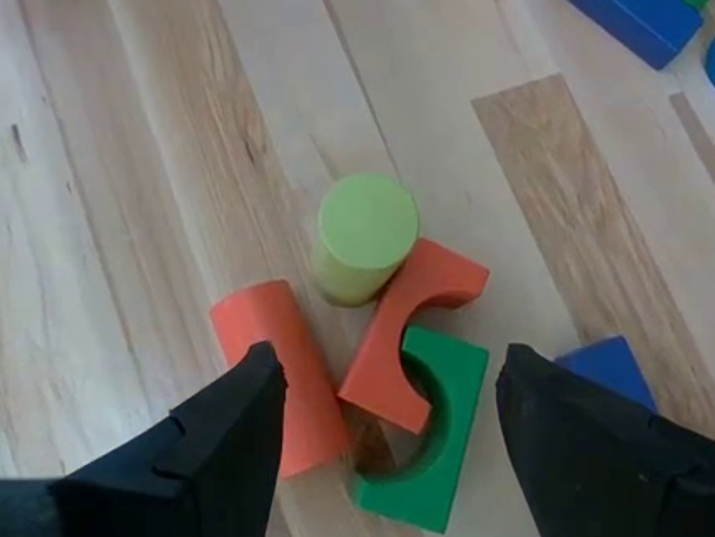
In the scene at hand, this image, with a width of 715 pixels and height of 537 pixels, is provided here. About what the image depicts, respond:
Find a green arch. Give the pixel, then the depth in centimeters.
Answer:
[443,434], 17.6 centimeters

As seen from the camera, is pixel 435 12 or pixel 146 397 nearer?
pixel 146 397

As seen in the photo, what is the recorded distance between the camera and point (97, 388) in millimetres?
189

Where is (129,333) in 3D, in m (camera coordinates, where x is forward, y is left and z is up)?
(0.195, 0.084, -0.024)

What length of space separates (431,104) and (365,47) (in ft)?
0.126

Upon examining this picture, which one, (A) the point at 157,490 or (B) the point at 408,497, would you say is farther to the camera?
(B) the point at 408,497

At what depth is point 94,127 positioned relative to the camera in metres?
0.212

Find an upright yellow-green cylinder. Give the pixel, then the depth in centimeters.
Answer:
(360, 233), 15.5 centimeters

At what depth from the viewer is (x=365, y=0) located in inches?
9.55

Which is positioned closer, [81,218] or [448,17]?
[81,218]

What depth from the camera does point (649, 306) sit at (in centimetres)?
22.5

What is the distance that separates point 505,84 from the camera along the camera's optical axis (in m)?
0.241

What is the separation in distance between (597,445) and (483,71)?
20.4 centimetres

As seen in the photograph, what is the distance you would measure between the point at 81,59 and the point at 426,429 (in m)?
0.202

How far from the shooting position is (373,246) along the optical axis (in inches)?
6.09

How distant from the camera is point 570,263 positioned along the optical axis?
0.738ft

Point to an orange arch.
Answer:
(421, 308)

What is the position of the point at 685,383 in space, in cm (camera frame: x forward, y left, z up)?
(21.9, -13.1, -4.6)

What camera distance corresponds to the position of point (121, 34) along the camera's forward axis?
223mm

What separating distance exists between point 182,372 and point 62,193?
8.4 cm
